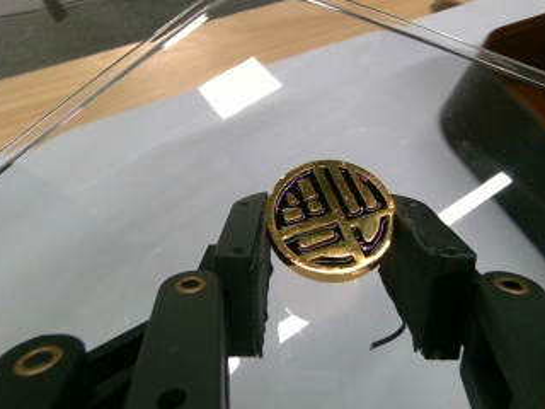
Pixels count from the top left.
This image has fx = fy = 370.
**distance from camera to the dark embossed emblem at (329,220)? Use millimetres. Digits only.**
91

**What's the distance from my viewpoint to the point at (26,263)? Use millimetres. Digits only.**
209

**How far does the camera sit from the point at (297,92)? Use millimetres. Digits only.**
282

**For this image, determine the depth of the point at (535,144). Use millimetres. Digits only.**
205

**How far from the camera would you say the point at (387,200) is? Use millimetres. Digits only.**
93

